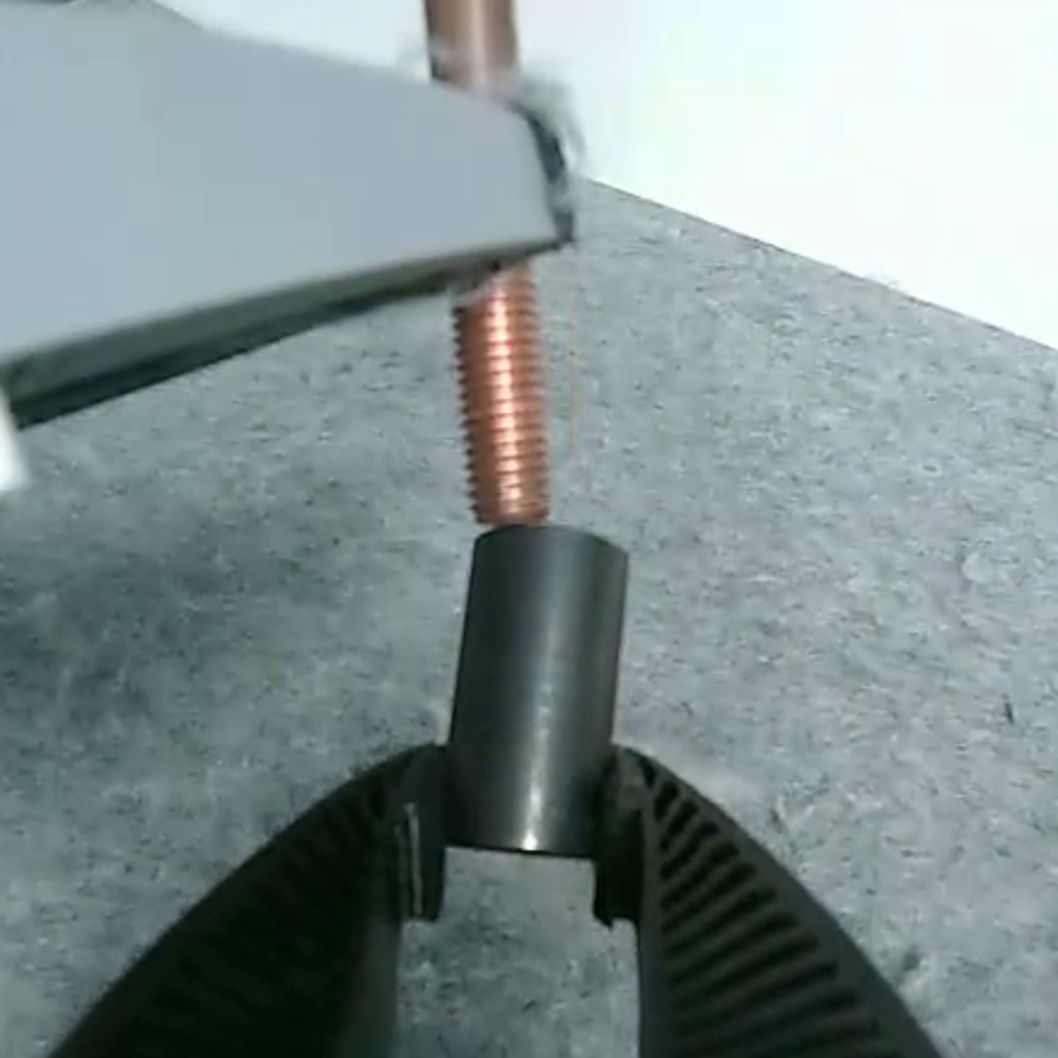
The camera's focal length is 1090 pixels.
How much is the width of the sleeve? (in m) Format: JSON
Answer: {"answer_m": 0.019}
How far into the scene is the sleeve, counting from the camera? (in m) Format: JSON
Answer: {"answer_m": 0.123}
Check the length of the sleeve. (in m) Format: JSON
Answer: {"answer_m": 0.037}
